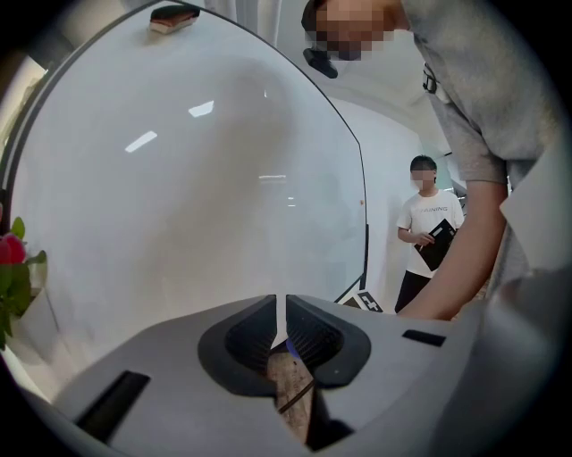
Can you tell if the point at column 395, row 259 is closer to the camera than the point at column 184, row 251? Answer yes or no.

no

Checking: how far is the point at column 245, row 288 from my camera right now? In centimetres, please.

21.9 cm

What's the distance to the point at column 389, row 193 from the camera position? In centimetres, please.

113.7 cm

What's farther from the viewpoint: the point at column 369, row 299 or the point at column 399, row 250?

the point at column 399, row 250

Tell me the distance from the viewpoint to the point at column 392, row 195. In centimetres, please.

114.5 cm

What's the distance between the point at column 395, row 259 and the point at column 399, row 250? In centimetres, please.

10.3 cm

